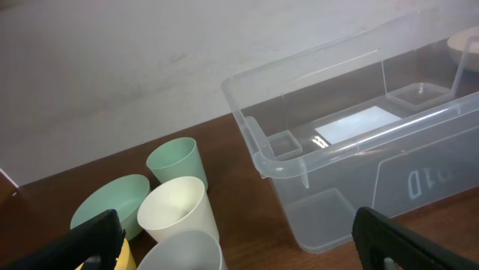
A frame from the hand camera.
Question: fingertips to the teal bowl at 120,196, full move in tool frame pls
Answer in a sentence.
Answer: In the gripper's frame, the offset from the fingertips to the teal bowl at 120,196 is 0.205 m left, 0.203 m down and 0.255 m forward.

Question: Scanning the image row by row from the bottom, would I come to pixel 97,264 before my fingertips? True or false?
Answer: True.

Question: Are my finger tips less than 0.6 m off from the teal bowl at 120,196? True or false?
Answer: true

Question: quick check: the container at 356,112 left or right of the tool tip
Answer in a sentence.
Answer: To reach the container at 356,112, the hand has to go right.

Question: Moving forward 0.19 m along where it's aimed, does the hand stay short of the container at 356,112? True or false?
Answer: true

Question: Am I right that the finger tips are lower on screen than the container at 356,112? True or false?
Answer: True.

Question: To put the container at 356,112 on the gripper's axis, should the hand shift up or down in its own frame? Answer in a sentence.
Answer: To aim directly at the container at 356,112, the end effector must shift, in its own frame, down.

